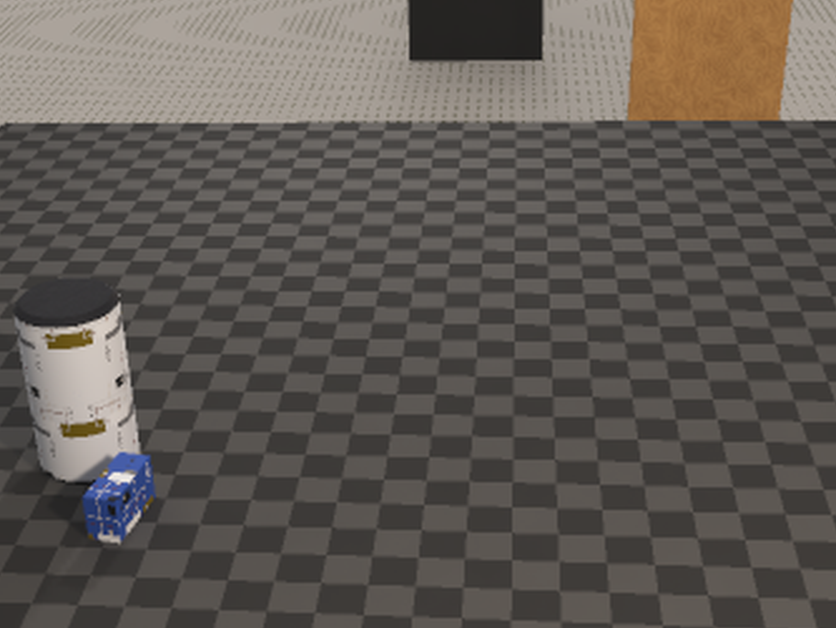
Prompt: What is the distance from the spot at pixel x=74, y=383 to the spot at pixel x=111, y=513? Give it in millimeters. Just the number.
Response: 89

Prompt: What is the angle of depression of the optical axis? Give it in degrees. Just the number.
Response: 27

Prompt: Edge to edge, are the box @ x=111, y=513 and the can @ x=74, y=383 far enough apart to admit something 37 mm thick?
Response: No.

